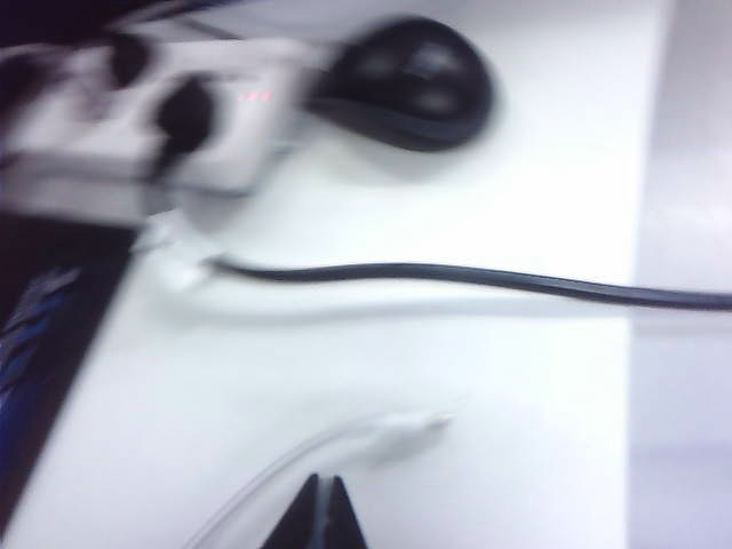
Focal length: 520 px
how far ahead along the gripper direction is the mouse at (410, 86)
Use cm.
Answer: 18.0 cm
You're looking through the wrist camera. How would you move to aim straight at the mouse at (410, 86) (cm)?
Answer: right by 2.3 cm, then up by 4.1 cm
